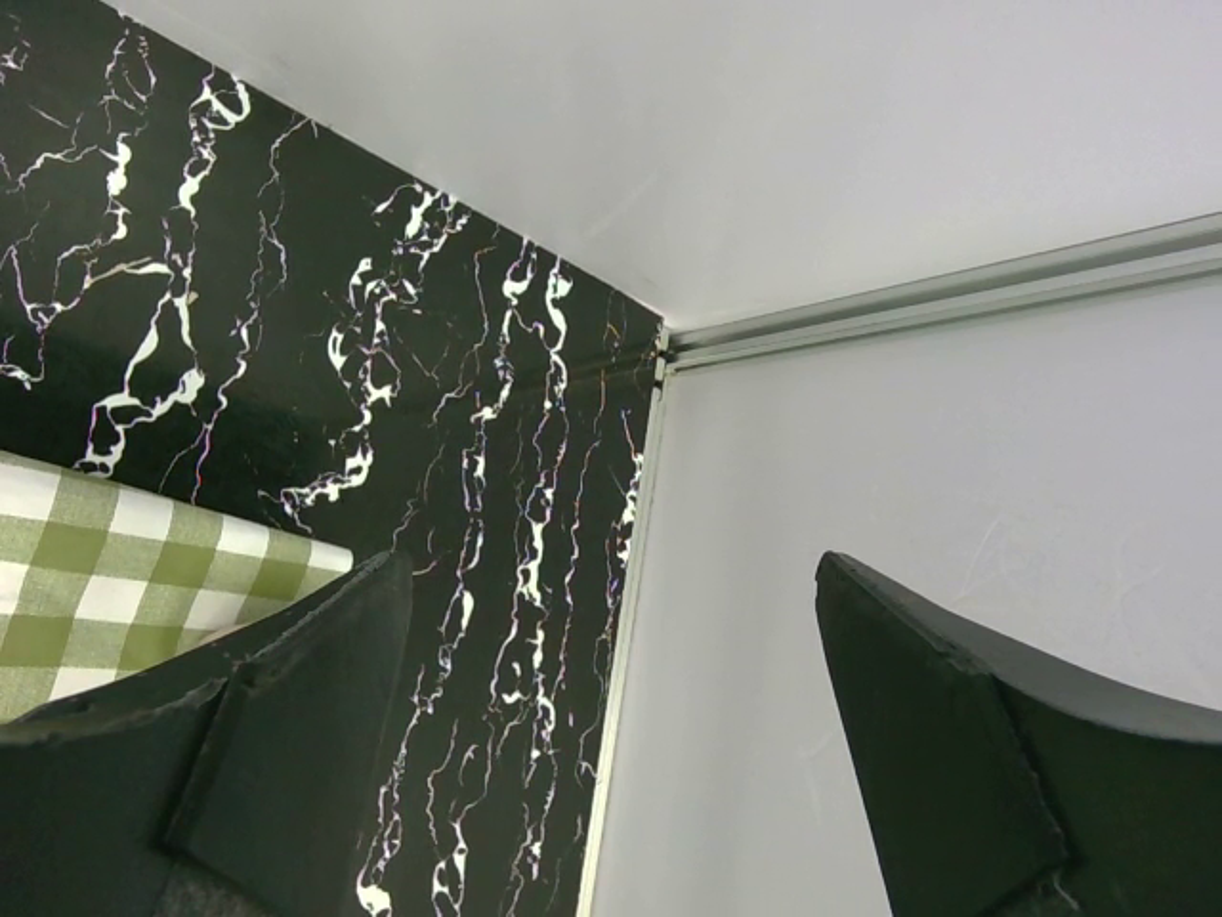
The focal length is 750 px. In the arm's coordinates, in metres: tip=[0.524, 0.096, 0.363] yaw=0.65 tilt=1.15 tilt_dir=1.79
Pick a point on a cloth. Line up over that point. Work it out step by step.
Cloth: pixel (121, 574)
Spot straight below the gripper: (185, 557)
Error right in the image ≈ -0.027 m
Error up in the image ≈ -0.008 m
Image right, in the arm's axes = (cos(yaw), sin(yaw)) = (cos(0.65), sin(0.65)) = (0.796, 0.605)
Image up, in the arm's axes = (-sin(yaw), cos(yaw)) = (-0.605, 0.796)
Move = error right * image right + error up * image up = -0.027 * (0.796, 0.605) + (-0.008) * (-0.605, 0.796) = (-0.017, -0.023) m
Goal = tip + move = (0.524, 0.096) + (-0.017, -0.023) = (0.507, 0.073) m
Distance to move = sqrt((-0.017)^2 + (-0.023)^2) = 0.029 m
Lined up before moving (within 0.02 m)? 0.029 >= 0.02, so no
